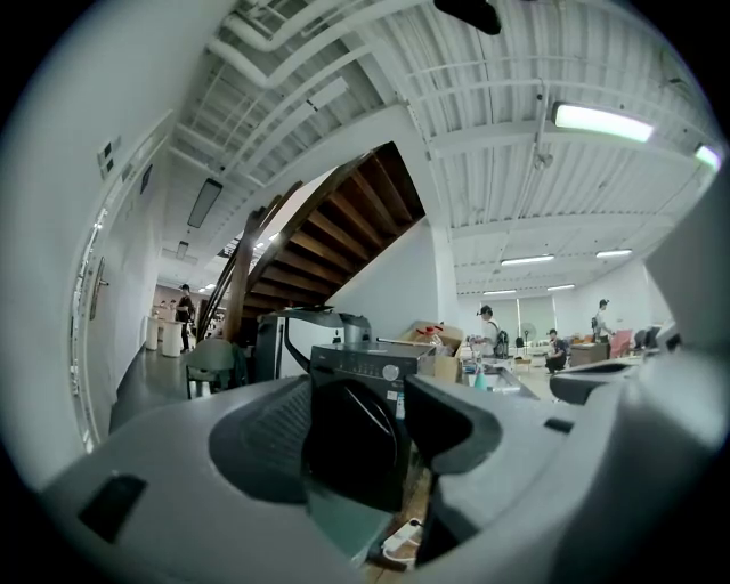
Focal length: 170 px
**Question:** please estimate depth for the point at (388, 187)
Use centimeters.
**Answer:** 161 centimetres.

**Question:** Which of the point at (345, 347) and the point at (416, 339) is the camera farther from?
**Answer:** The point at (416, 339).

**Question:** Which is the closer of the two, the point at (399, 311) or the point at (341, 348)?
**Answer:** The point at (341, 348).

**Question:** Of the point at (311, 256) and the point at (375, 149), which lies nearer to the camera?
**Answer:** The point at (375, 149).

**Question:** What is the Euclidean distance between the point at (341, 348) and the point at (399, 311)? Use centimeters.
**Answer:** 145 centimetres.

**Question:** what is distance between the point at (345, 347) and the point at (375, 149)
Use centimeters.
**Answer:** 153 centimetres.

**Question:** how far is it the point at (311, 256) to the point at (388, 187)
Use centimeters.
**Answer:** 117 centimetres.

